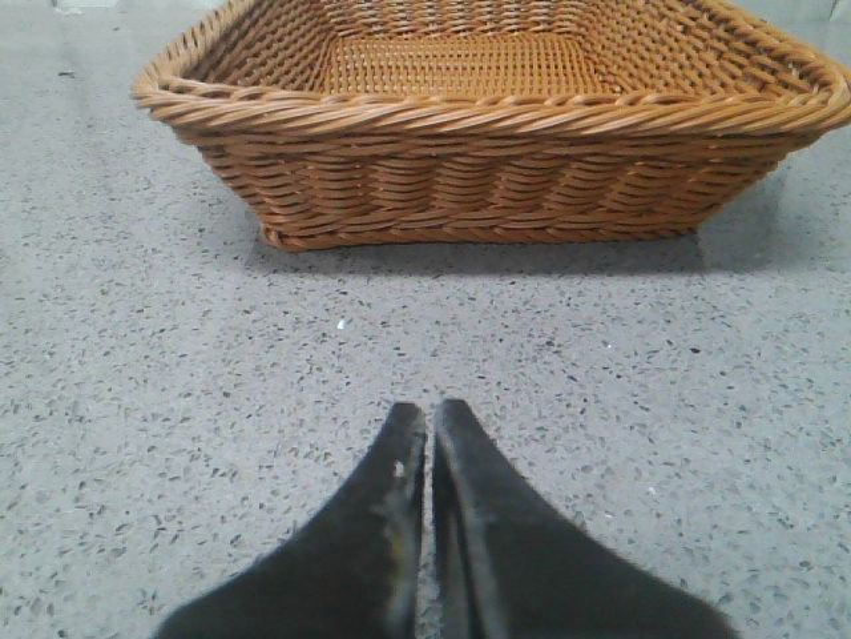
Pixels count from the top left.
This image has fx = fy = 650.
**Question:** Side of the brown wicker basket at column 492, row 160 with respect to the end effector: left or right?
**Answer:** right

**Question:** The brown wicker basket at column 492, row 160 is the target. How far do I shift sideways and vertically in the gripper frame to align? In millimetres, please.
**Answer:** 24 millimetres to the right, 37 millimetres up

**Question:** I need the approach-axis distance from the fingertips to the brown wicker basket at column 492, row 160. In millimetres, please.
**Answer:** roughly 119 millimetres

